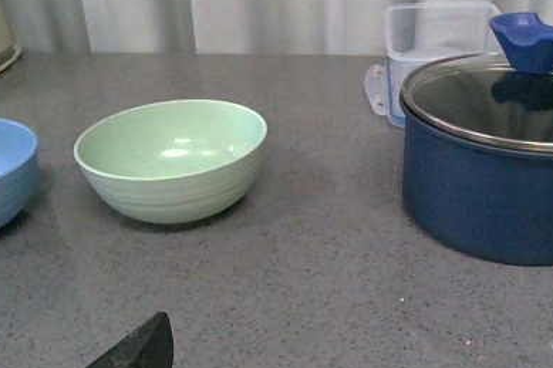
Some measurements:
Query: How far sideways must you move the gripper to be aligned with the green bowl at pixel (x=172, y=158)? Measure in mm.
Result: That's 154 mm left.
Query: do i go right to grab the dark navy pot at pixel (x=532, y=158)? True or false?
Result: true
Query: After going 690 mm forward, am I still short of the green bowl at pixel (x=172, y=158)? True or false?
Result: false
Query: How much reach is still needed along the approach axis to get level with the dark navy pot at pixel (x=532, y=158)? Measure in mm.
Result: 211 mm more.
